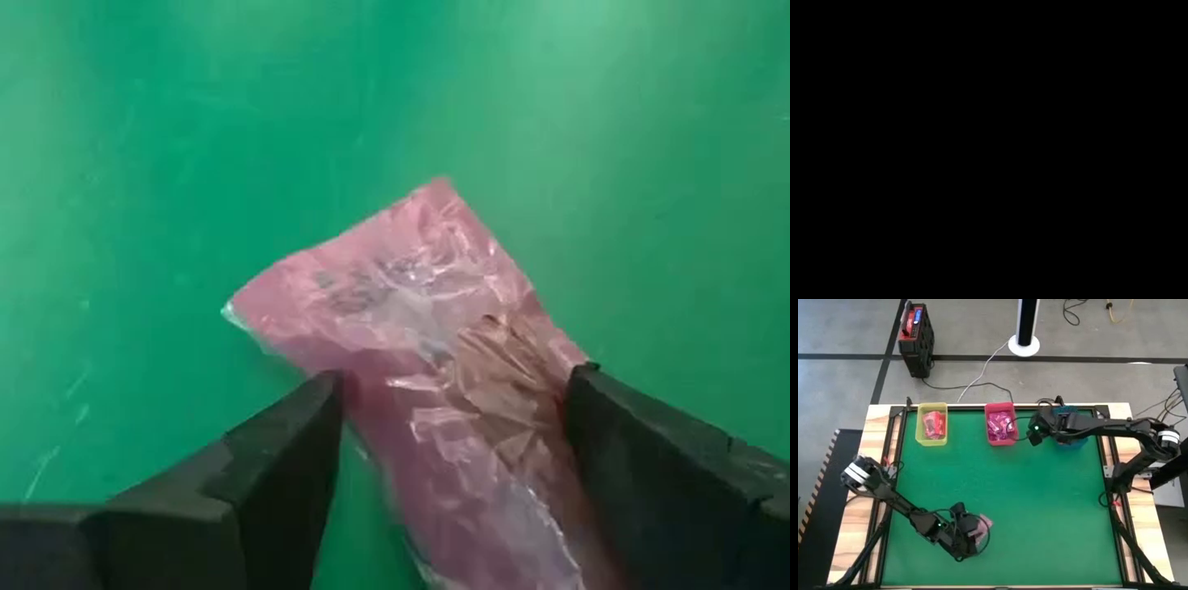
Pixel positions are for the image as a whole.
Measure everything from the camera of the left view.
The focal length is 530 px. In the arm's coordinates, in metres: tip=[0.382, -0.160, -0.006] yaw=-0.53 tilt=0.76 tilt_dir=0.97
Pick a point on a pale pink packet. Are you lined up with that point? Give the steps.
Pale pink packet: pixel (446, 369)
Spot straight below the gripper: (458, 392)
Gap right in the image ≈ -0.003 m
Gap up in the image ≈ 0.003 m
Image right, in the arm's axes = (cos(yaw), sin(yaw)) = (cos(-0.53), sin(-0.53)) = (0.863, -0.506)
Image up, in the arm's axes = (-sin(yaw), cos(yaw)) = (0.506, 0.863)
Move = gap right × image right + gap up × image up = -0.003 × (0.863, -0.506) + 0.003 × (0.506, 0.863) = (-0.001, 0.004) m
Target = tip + move = (0.382, -0.160) + (-0.001, 0.004) = (0.381, -0.156) m
Length of the move = √((-0.001)² + 0.004²) = 0.004 m
Lined up (within 0.02 m)? 0.004 < 0.02, so yes
